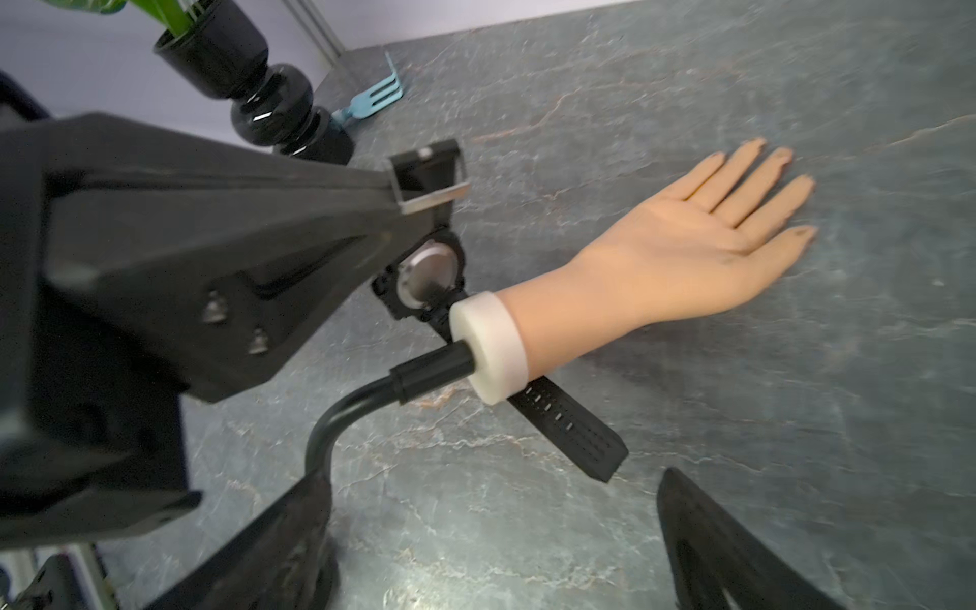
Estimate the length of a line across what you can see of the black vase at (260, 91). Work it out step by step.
Physical size ≈ 9.1 cm
Edge pixels: (231, 122), (288, 64)
Size in the image = √((288 − 231)² + (122 − 64)²) = 81 px
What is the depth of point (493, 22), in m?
0.466
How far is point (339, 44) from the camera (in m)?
0.633
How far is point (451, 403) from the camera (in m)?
0.258
